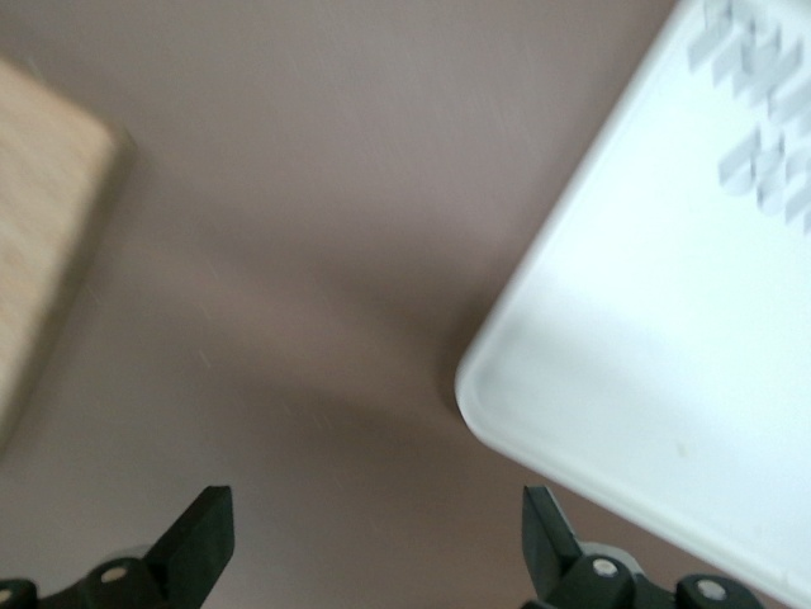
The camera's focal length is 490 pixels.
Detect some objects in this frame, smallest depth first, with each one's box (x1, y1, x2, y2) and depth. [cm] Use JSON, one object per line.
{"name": "wooden block", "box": [0, 60, 131, 448], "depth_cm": 25.4}
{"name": "white plastic container", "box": [457, 0, 811, 608], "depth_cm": 27.3}

